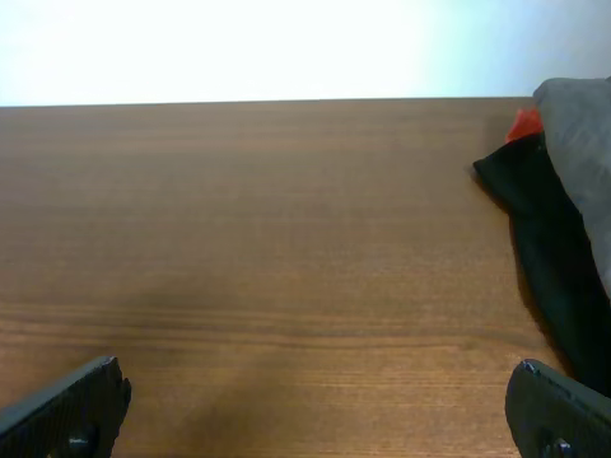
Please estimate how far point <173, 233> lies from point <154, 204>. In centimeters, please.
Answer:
Looks like 5.6 cm.
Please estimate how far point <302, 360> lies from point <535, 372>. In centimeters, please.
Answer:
Looks like 20.0 cm.
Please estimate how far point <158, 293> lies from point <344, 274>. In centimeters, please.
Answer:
Looks like 14.5 cm.
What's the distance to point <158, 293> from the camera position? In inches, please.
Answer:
Maybe 12.6 in.
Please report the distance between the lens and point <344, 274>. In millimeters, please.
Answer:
Close to 328 mm.
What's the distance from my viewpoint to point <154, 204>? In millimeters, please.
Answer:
That's 412 mm.
